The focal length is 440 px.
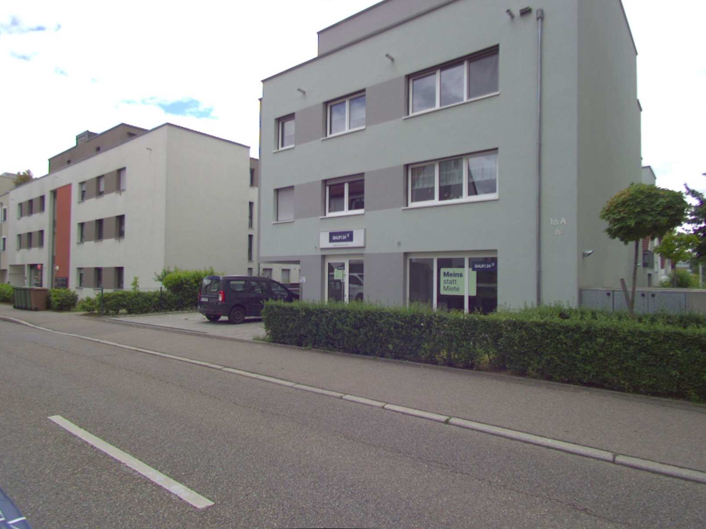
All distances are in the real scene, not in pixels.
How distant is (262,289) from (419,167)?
690cm

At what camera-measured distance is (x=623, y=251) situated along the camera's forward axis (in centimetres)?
1603

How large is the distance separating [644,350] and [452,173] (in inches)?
319

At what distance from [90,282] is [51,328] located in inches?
629

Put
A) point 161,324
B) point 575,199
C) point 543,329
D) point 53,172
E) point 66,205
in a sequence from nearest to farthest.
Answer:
point 543,329, point 575,199, point 161,324, point 66,205, point 53,172

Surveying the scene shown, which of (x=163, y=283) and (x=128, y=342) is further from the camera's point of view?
(x=163, y=283)

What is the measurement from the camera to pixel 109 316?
54.1 feet

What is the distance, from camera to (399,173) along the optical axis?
44.8 ft

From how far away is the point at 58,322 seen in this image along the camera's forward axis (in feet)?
49.9

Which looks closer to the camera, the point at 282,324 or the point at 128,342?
the point at 282,324

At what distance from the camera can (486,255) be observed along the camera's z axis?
12200 mm

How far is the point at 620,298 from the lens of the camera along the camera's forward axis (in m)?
10.3

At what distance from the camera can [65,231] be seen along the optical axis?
31.3 m

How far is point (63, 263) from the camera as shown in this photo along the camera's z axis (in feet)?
103

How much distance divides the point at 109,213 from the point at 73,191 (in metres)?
6.43

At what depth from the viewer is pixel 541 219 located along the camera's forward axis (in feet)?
36.3

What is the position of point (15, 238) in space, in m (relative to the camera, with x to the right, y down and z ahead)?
(-31.04, -2.36, 38.98)

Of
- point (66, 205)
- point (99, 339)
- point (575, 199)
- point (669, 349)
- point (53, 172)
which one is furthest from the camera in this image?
point (53, 172)

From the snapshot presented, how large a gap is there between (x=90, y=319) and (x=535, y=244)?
15238 mm

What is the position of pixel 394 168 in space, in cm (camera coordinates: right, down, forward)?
(129, -290, 1380)

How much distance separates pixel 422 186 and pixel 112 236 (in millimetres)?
21123

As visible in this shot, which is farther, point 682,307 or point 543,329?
point 682,307

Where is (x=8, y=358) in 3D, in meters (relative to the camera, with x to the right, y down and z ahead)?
(-6.81, 1.80, 8.37)
